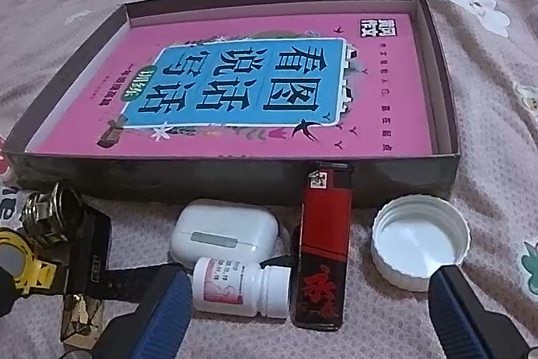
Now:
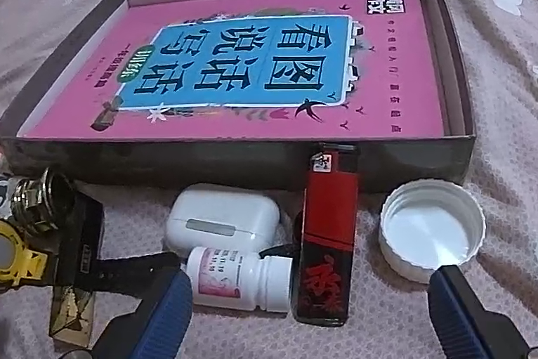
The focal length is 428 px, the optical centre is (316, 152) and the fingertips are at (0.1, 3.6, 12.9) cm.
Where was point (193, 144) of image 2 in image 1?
[196, 162]
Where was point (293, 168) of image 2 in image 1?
[291, 184]
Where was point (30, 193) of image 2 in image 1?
[41, 206]
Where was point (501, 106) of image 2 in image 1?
[487, 126]
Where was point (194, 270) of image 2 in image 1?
[200, 279]
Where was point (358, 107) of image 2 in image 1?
[351, 127]
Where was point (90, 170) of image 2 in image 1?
[99, 185]
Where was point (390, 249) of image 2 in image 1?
[381, 259]
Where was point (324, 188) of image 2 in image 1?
[320, 203]
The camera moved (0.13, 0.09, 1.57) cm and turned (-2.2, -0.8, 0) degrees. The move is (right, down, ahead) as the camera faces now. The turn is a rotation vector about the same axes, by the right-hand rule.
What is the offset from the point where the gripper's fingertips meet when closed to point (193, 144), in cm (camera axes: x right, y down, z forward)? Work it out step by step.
Same point in image 1: (196, 162)
Lens distortion: small
With the camera's turn undone = (196, 162) rotated by (2.2, 0.8, 0) degrees = (202, 146)
Shift in x = 202 - 193 = 9 px, too small to triangulate
Depth ≈ 19.7 cm
Right of the camera = (x - centre x) * depth / focal length = (193 - 316) * 19.7 / 428 = -5.7 cm
Down from the camera = (y - centre y) * depth / focal length = (144 - 152) * 19.7 / 428 = -0.4 cm
Offset = (right, down, depth) - fingertips = (-5.7, -0.4, 19.7) - (0.1, 3.6, 12.9) = (-5.8, -4.0, 6.8) cm
If I closed now, would that point be between the fingertips? no
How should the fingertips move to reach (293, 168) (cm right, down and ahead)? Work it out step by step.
Same point in image 1: (291, 184)
Lens distortion: small
With the camera's turn undone = (291, 184) rotated by (2.2, 0.8, 0) degrees = (297, 167)
Shift in x = 297 - 293 = 4 px, too small to triangulate
Depth ≈ 20.2 cm
Right of the camera = (x - centre x) * depth / focal length = (293 - 316) * 20.2 / 428 = -1.1 cm
Down from the camera = (y - centre y) * depth / focal length = (168 - 152) * 20.2 / 428 = 0.8 cm
Offset = (right, down, depth) - fingertips = (-1.1, 0.8, 20.2) - (0.1, 3.6, 12.9) = (-1.2, -2.8, 7.3) cm
If I closed now, would that point be between the fingertips? no
